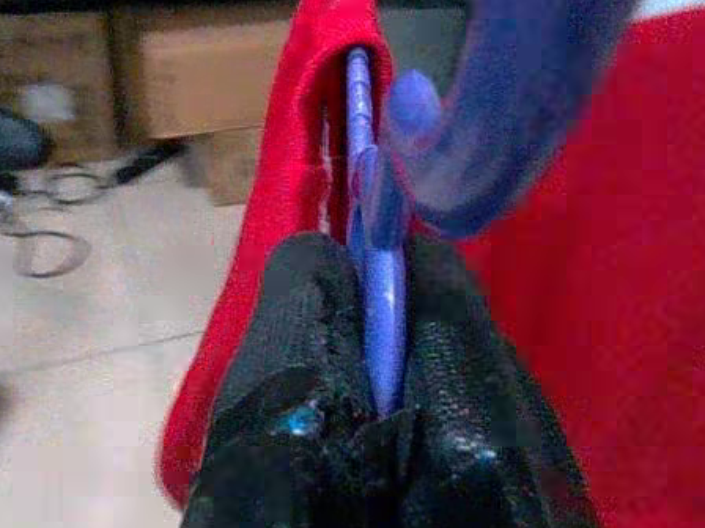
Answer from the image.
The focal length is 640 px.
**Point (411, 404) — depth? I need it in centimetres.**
Roughly 6.4 centimetres.

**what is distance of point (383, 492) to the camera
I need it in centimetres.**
The depth is 6.2 centimetres.

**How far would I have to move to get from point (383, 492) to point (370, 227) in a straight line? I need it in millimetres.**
roughly 28 millimetres

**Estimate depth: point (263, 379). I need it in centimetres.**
Estimated at 6.3 centimetres.

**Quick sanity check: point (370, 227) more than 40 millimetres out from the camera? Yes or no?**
Yes.

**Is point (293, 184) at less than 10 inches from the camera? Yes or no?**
Yes.

